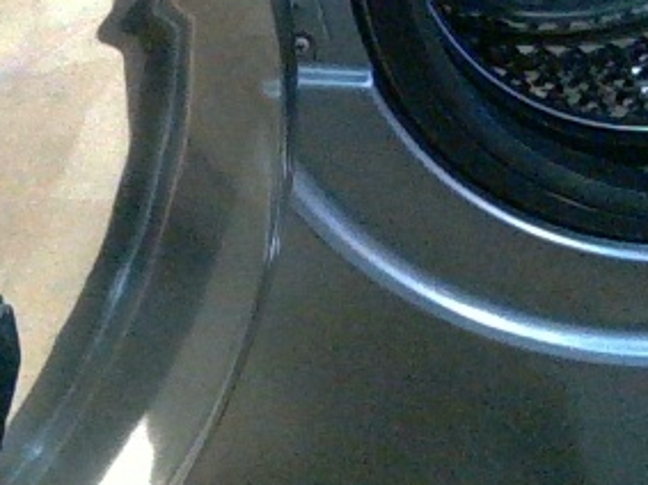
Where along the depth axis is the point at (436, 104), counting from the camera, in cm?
About 45.9 centimeters from the camera.

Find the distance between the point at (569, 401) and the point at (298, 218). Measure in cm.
Roughly 22.0 centimeters in a straight line.

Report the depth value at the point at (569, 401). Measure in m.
I'd say 0.581 meters.

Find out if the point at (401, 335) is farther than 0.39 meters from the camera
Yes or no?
Yes

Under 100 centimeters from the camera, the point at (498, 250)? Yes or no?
Yes

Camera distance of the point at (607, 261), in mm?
The depth is 513 millimeters.

